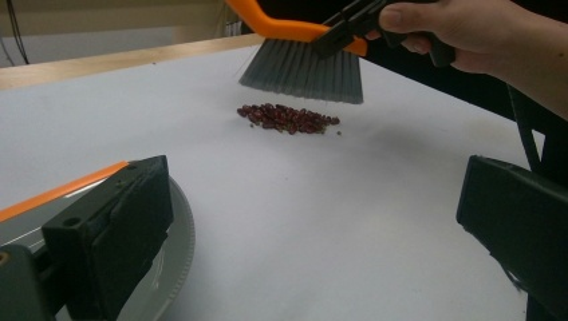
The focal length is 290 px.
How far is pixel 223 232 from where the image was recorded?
0.221 metres

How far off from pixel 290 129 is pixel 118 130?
183 millimetres

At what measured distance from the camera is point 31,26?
116.5cm

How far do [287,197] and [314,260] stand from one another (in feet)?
0.213

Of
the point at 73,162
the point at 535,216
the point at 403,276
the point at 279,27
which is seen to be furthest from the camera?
the point at 279,27

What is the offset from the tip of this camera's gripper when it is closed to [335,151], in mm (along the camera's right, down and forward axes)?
(49, -12, 221)

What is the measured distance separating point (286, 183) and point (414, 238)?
4.84 inches

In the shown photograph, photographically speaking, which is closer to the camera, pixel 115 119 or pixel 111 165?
pixel 111 165

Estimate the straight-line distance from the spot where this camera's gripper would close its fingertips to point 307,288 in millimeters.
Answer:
122

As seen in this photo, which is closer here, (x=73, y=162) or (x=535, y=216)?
(x=535, y=216)

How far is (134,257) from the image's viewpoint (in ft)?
0.231

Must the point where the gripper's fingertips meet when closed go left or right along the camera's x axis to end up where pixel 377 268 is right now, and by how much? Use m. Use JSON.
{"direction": "right", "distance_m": 0.061}

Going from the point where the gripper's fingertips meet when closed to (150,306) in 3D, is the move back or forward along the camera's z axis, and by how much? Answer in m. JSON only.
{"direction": "forward", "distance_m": 0.050}

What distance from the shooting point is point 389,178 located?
1.024ft

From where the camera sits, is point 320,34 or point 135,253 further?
point 320,34

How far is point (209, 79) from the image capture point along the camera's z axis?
417mm

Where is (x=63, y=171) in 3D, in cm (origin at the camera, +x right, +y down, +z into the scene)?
(-18.1, 0.9, 23.7)

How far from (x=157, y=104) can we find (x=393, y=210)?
0.284 meters

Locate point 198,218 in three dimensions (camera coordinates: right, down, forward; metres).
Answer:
(-0.066, 0.045, 0.227)

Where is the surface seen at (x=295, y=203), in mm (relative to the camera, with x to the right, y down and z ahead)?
(10, 38, 258)

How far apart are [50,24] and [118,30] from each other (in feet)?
0.871

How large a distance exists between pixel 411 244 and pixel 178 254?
186mm

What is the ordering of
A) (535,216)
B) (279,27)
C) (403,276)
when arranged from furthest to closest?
1. (279,27)
2. (403,276)
3. (535,216)

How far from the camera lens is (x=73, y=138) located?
0.890 ft

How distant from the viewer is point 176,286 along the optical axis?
0.156 metres

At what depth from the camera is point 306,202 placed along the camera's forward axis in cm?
26.1

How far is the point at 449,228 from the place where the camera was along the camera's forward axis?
0.269 metres
